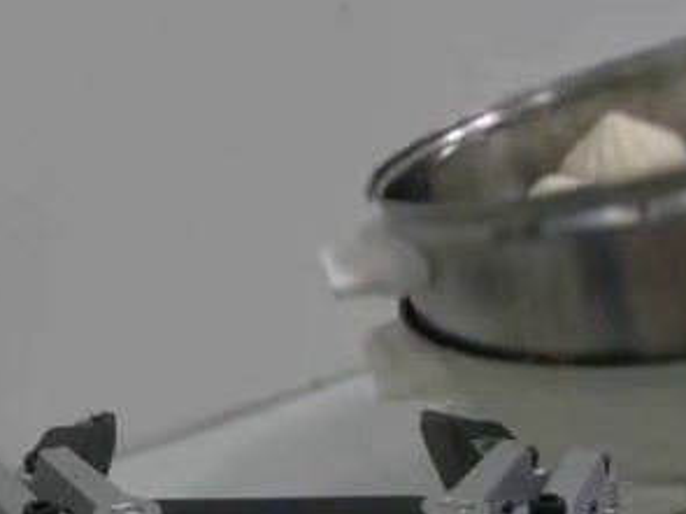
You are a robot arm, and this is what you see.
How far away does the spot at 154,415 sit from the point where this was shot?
Approx. 0.725m.
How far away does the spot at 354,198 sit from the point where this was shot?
Approx. 0.708m.
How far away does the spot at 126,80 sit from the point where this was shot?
Approx. 0.651m.
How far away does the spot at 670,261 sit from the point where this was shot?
Approx. 0.287m.
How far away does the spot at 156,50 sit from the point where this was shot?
Approx. 0.649m.
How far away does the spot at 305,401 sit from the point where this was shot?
Approx. 0.724m.
